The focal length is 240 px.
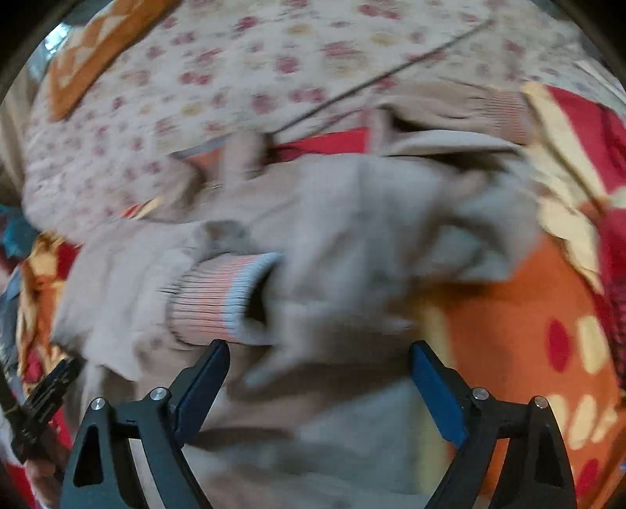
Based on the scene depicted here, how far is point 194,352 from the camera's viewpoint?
0.113 meters

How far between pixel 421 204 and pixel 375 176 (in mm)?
34

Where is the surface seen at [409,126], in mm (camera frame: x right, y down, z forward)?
(77, -123, 158)

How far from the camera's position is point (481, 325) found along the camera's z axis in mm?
114

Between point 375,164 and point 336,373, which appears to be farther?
point 375,164

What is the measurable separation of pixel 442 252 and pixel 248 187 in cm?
17.5

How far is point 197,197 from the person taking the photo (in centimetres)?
27.0

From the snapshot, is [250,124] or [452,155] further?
[250,124]

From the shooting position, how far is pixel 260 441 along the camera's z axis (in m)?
0.103

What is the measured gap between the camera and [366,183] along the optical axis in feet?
0.445

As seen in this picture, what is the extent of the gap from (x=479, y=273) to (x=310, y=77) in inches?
10.70

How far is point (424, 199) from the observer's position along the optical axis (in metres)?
0.125

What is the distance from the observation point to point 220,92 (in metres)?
0.226

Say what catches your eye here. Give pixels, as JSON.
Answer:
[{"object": "striped ribbed cuff", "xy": [223, 298]}, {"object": "orange checked cushion", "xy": [102, 43]}]

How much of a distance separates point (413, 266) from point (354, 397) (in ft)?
0.245

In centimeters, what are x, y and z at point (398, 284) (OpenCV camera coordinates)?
(4.0, 0.4, 11.0)

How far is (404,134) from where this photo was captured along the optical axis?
152 millimetres

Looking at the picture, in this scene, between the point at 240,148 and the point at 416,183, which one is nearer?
the point at 416,183
